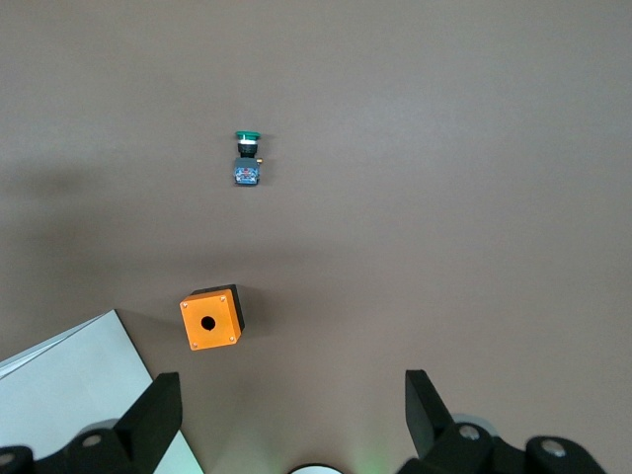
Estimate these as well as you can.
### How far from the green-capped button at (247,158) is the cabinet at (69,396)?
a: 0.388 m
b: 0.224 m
a

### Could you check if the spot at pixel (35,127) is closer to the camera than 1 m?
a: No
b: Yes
b

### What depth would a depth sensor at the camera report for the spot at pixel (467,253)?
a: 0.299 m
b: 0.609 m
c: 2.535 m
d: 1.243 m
b

